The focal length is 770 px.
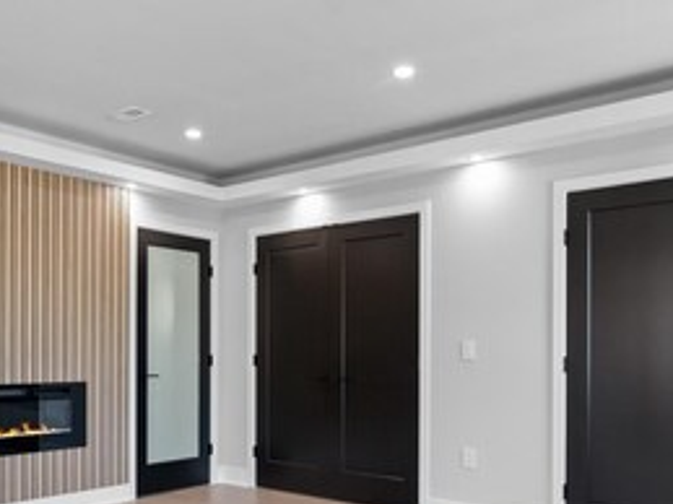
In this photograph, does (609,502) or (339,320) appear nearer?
(609,502)

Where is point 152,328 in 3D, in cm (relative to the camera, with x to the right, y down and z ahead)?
(-152, 64, 619)

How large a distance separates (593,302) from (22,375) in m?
3.78

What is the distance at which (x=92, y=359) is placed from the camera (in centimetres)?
561

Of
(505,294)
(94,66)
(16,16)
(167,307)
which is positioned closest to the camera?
(16,16)

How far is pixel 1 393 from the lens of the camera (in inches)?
198

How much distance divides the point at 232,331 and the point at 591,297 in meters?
3.13

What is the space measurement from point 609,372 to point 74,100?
363 centimetres

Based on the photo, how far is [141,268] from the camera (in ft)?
20.1

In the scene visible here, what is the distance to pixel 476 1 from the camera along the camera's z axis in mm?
3538

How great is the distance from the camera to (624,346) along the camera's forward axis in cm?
466

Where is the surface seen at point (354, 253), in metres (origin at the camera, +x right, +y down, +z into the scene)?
(0.13, 0.03, 6.00)

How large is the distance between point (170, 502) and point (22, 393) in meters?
1.42

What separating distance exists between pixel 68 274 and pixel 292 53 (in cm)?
254

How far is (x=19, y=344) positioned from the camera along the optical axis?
514 cm

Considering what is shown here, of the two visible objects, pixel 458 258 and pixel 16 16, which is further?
pixel 458 258

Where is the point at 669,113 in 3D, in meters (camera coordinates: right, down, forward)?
(1.76, -0.72, 4.38)

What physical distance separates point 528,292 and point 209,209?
9.72ft

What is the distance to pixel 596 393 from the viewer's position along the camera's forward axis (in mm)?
4731

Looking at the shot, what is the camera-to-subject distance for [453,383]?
5356mm

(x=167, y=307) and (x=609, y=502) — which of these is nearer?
(x=609, y=502)

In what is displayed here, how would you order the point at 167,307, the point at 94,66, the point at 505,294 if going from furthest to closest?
the point at 167,307, the point at 505,294, the point at 94,66

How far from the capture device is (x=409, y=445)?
552 centimetres
